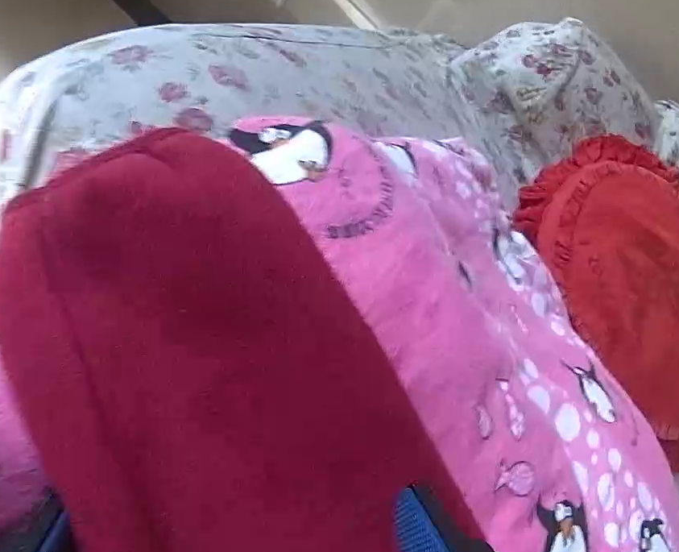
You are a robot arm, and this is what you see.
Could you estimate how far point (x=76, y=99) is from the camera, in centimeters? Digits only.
20.5
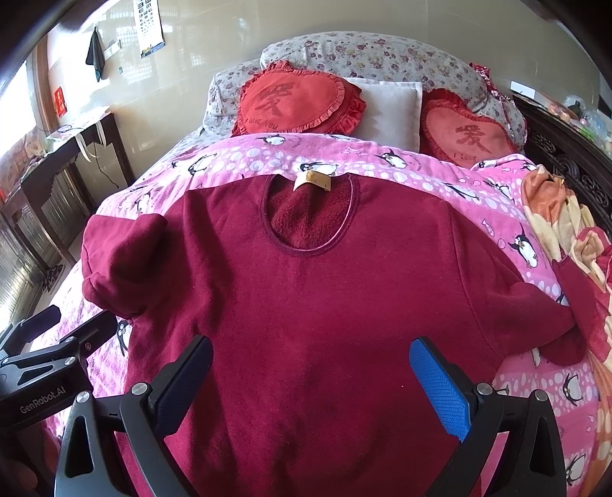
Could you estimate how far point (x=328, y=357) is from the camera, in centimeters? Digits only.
18.5
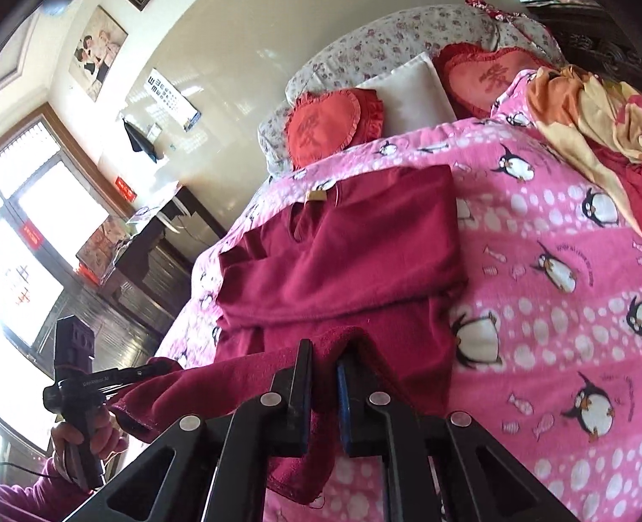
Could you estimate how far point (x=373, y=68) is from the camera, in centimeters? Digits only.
72.6
